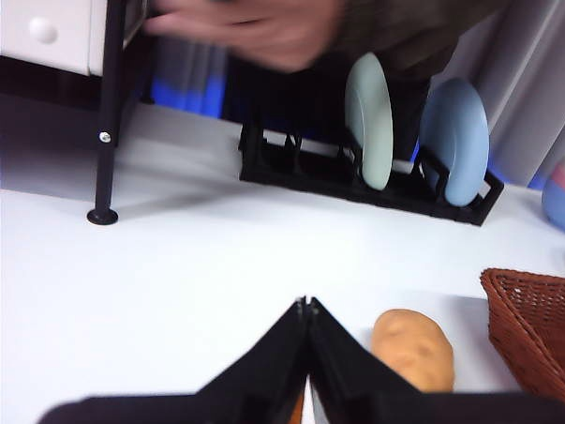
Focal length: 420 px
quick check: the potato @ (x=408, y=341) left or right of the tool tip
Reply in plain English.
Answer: Right!
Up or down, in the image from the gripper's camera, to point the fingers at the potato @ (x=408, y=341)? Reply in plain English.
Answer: That's a move down.
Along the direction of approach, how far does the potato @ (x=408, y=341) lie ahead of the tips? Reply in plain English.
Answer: 154 millimetres forward.
